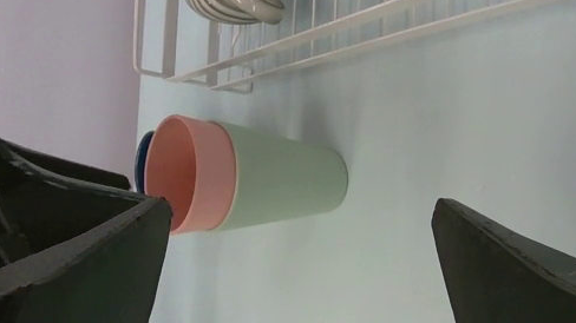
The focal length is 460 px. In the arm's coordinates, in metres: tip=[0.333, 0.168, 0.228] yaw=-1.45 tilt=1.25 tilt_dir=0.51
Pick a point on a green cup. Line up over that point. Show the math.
Green cup: pixel (287, 177)
Spot straight below the gripper: (557, 221)
Offset right in the picture ≈ -0.162 m
Offset up in the picture ≈ 0.039 m
Picture right, in the arm's axes = (cos(yaw), sin(yaw)) = (cos(-1.45), sin(-1.45)) = (0.121, -0.993)
Picture up, in the arm's axes = (-sin(yaw), cos(yaw)) = (0.993, 0.121)
Move = offset right · picture right + offset up · picture up = -0.162 · (0.121, -0.993) + 0.039 · (0.993, 0.121) = (0.019, 0.166) m
Goal = tip + move = (0.333, 0.168) + (0.019, 0.166) = (0.352, 0.334) m
Distance to move = √(0.019² + 0.166²) = 0.167 m
Lined up before moving (within 0.02 m)? 0.167 ≥ 0.02, so no
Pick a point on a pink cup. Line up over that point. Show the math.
Pink cup: pixel (205, 173)
Spot straight below the gripper: (557, 221)
Offset right in the picture ≈ -0.158 m
Offset up in the picture ≈ 0.034 m
Picture right, in the arm's axes = (cos(yaw), sin(yaw)) = (cos(-1.45), sin(-1.45)) = (0.121, -0.993)
Picture up, in the arm's axes = (-sin(yaw), cos(yaw)) = (0.993, 0.121)
Move = offset right · picture right + offset up · picture up = -0.158 · (0.121, -0.993) + 0.034 · (0.993, 0.121) = (0.015, 0.161) m
Goal = tip + move = (0.333, 0.168) + (0.015, 0.161) = (0.348, 0.329) m
Distance to move = √(0.015² + 0.161²) = 0.162 m
Lined up before moving (within 0.02 m)? 0.162 ≥ 0.02, so no
